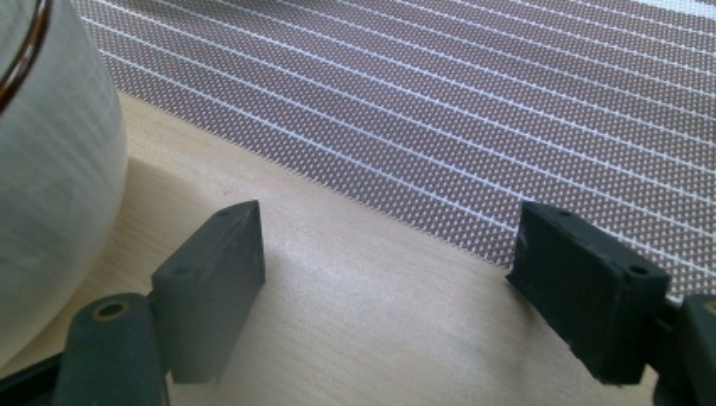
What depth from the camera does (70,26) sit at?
6.7 cm

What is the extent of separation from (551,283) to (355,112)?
87mm

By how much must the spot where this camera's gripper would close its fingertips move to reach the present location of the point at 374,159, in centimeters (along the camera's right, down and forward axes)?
(-0.3, -2.1, 1.2)

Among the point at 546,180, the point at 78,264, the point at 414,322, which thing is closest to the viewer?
the point at 78,264

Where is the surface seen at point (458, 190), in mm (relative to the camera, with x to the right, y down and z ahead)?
(33, -4, 118)

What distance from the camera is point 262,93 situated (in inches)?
5.50

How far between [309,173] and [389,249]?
0.120 feet

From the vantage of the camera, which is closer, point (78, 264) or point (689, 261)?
point (78, 264)

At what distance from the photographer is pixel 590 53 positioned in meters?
0.150

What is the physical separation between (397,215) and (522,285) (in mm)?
40

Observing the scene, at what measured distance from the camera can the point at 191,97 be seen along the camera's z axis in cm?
13.9

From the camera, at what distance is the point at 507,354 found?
95mm

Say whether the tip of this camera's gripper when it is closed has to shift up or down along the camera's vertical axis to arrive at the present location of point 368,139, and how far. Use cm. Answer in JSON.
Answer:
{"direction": "up", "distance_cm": 2.8}

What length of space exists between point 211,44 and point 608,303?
16.2cm

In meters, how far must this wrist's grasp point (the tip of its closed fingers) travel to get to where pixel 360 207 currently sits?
0.010

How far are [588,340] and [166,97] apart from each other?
0.151 metres

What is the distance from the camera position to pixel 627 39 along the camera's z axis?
15.5 centimetres

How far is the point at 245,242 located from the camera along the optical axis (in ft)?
0.262

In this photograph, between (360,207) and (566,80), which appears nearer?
(360,207)

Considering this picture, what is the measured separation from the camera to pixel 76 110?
6.4cm

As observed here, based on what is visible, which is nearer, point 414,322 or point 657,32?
point 414,322

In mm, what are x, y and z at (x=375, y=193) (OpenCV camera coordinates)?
(6, -3, 118)

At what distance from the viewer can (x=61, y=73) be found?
2.40 inches

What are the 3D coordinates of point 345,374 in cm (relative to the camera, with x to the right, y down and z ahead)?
(-0.3, 4.4, 9.2)

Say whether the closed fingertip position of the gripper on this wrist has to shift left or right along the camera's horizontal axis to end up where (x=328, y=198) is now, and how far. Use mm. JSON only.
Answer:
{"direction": "left", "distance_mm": 18}

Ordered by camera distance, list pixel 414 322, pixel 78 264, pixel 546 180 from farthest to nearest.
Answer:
pixel 546 180 > pixel 414 322 > pixel 78 264

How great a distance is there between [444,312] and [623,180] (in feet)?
0.251
